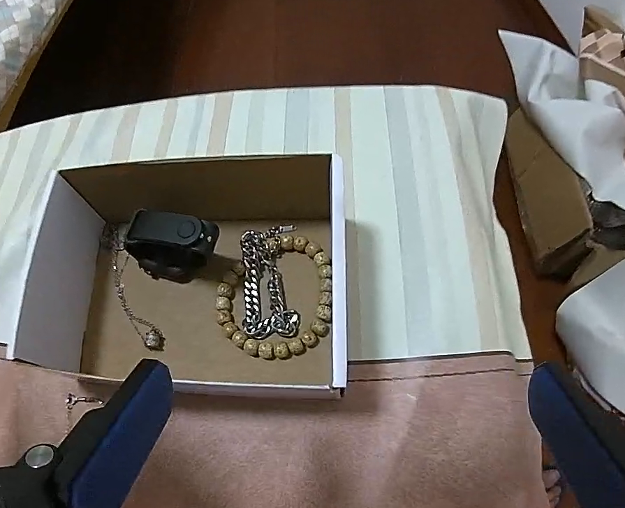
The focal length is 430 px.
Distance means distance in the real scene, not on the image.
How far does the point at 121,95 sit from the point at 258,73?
1.153 ft

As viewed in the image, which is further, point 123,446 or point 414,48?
point 414,48

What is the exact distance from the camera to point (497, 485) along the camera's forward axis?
0.208 m

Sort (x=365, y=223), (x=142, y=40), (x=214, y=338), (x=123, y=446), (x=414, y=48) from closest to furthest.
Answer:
(x=123, y=446)
(x=214, y=338)
(x=365, y=223)
(x=414, y=48)
(x=142, y=40)

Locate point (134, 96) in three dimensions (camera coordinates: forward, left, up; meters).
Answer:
(0.945, 0.443, 0.378)

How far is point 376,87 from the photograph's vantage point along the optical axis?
0.329m

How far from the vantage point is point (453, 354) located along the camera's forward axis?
0.241 metres

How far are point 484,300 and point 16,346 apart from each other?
276 millimetres

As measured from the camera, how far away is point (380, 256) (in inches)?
10.64

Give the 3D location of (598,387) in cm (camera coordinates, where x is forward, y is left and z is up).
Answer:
(50.6, -41.1, -20.0)

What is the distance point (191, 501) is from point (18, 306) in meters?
0.147

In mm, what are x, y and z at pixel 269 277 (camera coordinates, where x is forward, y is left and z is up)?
(266, 27, -15)

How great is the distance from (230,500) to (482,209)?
0.254m

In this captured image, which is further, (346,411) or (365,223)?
(365,223)

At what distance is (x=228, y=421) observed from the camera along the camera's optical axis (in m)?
0.236

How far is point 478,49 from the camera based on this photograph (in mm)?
948

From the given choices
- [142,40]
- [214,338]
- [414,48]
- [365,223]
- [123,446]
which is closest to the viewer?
[123,446]

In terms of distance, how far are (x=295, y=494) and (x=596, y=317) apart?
54.3 cm

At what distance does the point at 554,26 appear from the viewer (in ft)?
2.899

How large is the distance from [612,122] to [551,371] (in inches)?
26.07

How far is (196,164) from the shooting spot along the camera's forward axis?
0.227 metres

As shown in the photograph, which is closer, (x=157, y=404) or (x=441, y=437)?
(x=157, y=404)

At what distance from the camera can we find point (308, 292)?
0.262 metres
